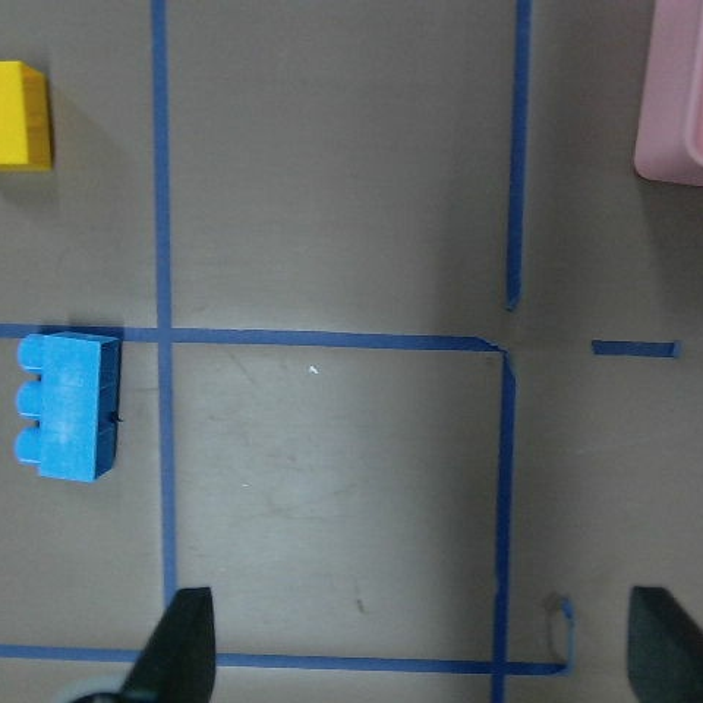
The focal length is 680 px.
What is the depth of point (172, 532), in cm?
48.9
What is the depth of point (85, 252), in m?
0.468
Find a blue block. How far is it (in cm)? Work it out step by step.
Pixel: (71, 403)
Edge pixels: (65, 479), (69, 332)
Apparent size = √((69 − 65)² + (479 − 332)²) = 147 px
True size ≈ 9.8 cm
Depth = focal length × true size / apparent size = 680 × 9.8 / 147 = 45.3 cm
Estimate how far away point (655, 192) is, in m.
0.459
